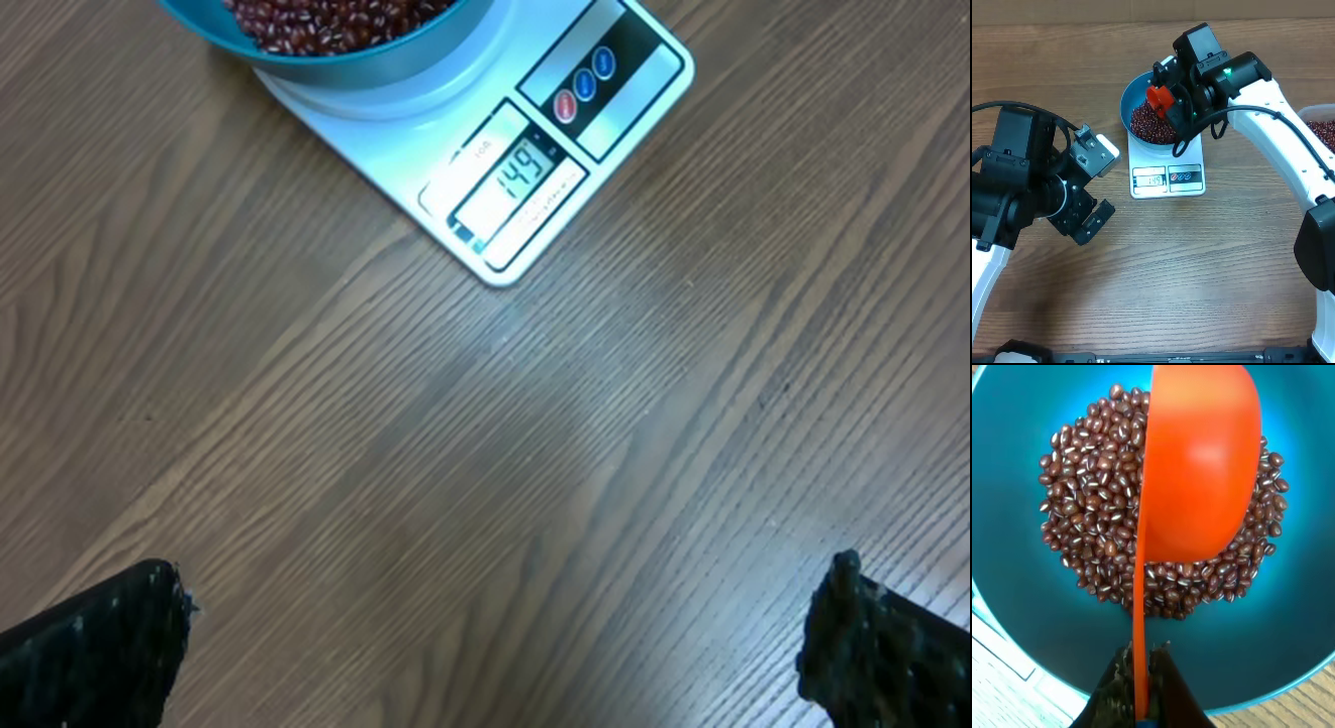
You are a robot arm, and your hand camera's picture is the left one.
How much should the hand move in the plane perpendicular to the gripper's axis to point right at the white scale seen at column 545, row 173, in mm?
Jog 19mm to the right and 15mm up.

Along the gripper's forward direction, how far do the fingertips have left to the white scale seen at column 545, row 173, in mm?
261mm in the pointing direction.

